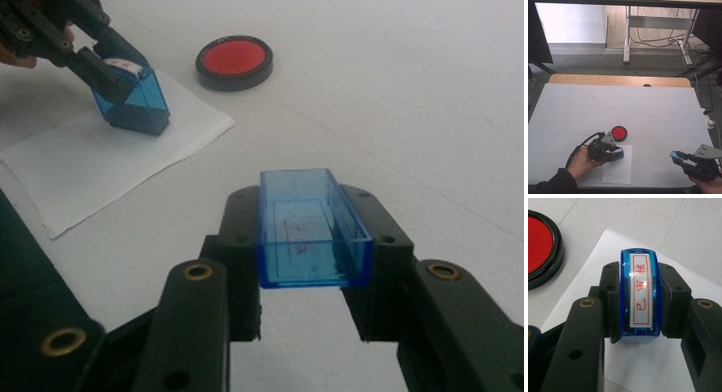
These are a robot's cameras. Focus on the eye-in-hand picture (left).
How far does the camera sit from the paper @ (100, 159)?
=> 27.0 centimetres
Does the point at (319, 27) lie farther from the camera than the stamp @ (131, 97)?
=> yep
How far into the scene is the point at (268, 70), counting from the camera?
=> 30.9 centimetres
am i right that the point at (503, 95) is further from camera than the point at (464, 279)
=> yep
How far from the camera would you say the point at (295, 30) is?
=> 36.1 centimetres
